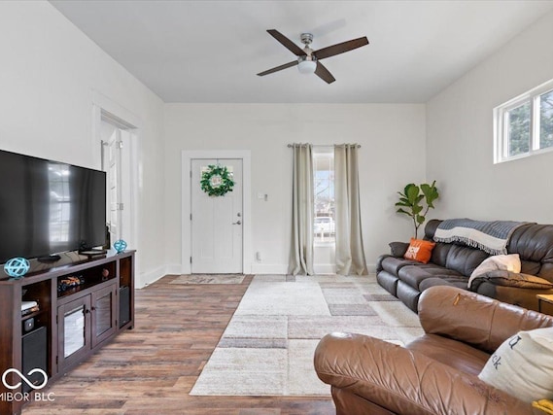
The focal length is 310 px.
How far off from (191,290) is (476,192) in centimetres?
399

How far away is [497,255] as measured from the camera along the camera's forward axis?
2927mm

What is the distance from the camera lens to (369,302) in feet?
12.0

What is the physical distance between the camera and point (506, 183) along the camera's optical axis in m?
3.41

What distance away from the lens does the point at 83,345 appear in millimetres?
2290

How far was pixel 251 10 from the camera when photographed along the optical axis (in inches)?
112

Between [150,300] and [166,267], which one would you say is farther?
[166,267]

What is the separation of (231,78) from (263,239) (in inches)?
102

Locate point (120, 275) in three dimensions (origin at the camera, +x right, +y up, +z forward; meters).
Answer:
(-1.45, -0.63, 2.99)

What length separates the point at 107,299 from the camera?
2.59m

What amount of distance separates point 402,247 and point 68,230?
3.91 m

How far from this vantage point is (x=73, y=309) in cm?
219

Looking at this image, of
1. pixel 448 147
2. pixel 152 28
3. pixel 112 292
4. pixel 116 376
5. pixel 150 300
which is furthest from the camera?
pixel 448 147

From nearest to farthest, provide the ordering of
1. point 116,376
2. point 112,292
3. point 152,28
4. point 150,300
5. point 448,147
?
point 116,376
point 112,292
point 152,28
point 150,300
point 448,147

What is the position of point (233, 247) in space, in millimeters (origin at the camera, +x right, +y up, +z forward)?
(-723, -683, 5415)

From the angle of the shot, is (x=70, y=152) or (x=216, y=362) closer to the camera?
(x=216, y=362)

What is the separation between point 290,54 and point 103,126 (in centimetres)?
297

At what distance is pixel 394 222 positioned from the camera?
5.34 m

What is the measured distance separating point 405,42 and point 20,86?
3.56m

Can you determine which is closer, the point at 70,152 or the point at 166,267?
the point at 70,152

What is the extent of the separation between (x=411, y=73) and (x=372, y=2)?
67.9 inches

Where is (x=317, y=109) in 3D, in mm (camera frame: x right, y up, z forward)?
(710, 1688, 5377)

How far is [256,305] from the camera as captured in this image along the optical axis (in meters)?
3.61
